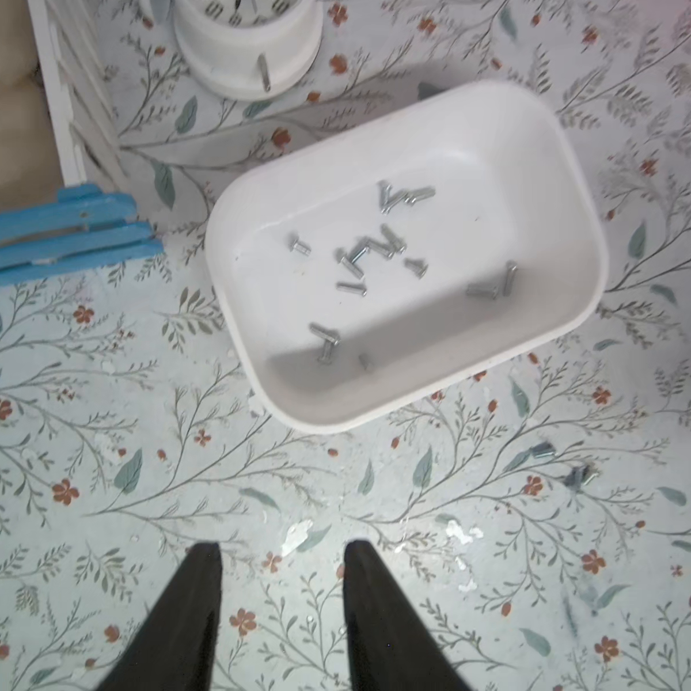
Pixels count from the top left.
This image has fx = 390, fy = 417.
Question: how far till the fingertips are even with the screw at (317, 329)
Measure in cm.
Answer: 21 centimeters.

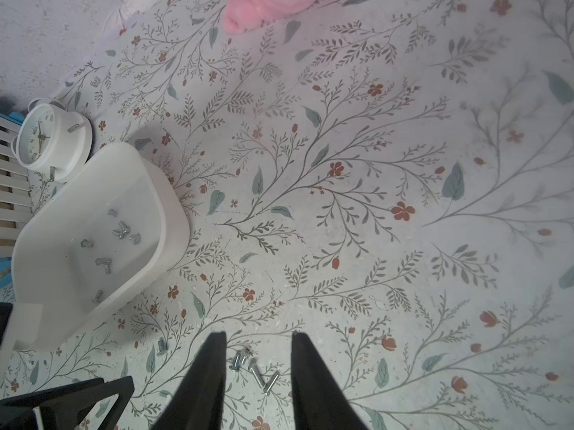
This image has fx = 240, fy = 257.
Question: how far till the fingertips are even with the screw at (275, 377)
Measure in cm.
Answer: 9 centimeters.

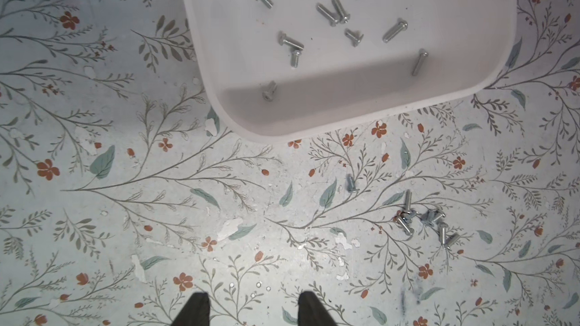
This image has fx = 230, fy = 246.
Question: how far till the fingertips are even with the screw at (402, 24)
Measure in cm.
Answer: 21 centimeters.

